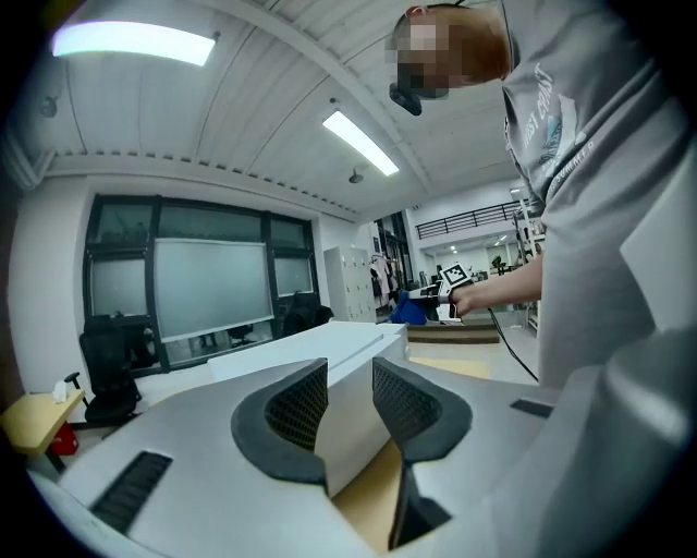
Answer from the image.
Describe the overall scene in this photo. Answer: A fisheye view shows a bright indoor workspace with white walls, a white ceiling and long light fixtures. A person in a grey shirt leans in from the right, holding a device with a black-and-white square marker on it. Dark-framed windows, an office chair and pale lockers are in the background, with the gripper's jaws in front.
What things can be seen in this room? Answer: A person, gripper jaws, a black office chair, a yellowish table, a white surface, windows, lockers, hanging clothes and ceiling lights.
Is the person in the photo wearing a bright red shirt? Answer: No, it's grey.
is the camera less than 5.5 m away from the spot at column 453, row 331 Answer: yes
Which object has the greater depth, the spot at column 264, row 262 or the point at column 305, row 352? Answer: spot at column 264, row 262
